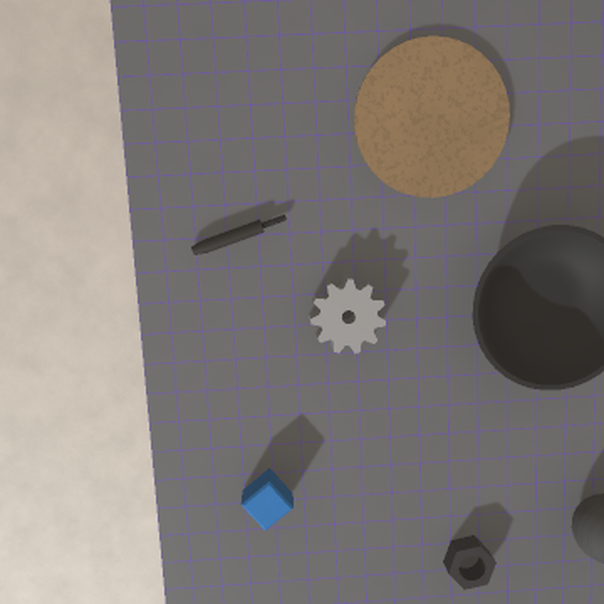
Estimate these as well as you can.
<question>Forward distance along the gripper's axis, fingertips to the coaster at pixel (432, 116)? Use a full sentence.</question>
<answer>Along where the gripper points, the separation between its tips and the coaster at pixel (432, 116) is 28.7 centimeters.</answer>
<question>Which side would I find the cube at pixel (267, 499) on relative to my fingers, left or right? Use a full sentence.</question>
<answer>For alignment with the cube at pixel (267, 499), the direction of travel is left.</answer>
<question>What's the distance from the claw tips to the gear at pixel (356, 322)? Use a full sentence.</question>
<answer>From the end effector fingertips to the gear at pixel (356, 322) it is 27.3 centimeters.</answer>
<question>Do we move right or left to line up with the nut at pixel (473, 572)? Use a full sentence.</question>
<answer>With respect to the fingers, the nut at pixel (473, 572) is located on the right.</answer>
<question>Work out how the tool tip must move in its own frame to touch the plug at pixel (234, 235). Use a full sentence.</question>
<answer>The end effector reaches the plug at pixel (234, 235) with its fingertips after moving 3.7 centimeters to the left, 2.1 centimeters up and 27.7 centimeters forward.</answer>
